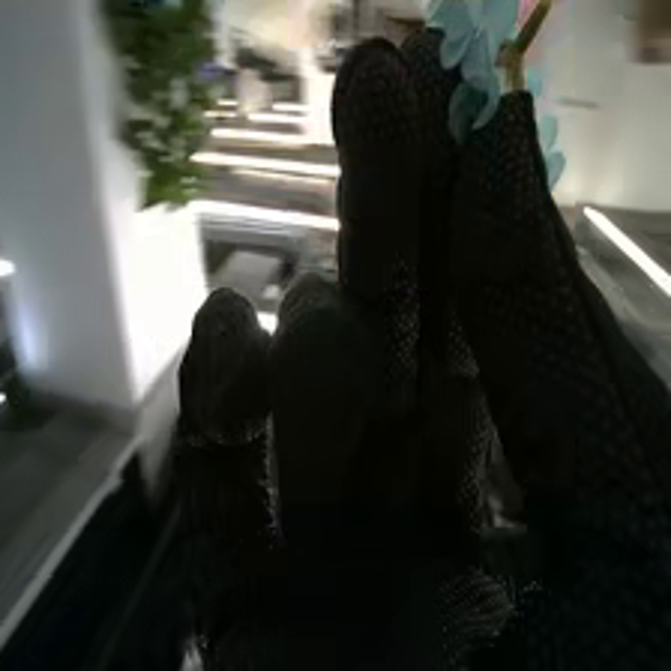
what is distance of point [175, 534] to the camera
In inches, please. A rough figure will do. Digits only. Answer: 104
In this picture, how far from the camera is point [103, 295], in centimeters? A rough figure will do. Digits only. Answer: 269
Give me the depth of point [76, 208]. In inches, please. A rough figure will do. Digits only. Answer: 101
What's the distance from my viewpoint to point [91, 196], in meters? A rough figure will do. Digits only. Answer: 2.54
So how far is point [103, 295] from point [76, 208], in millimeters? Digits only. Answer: 404
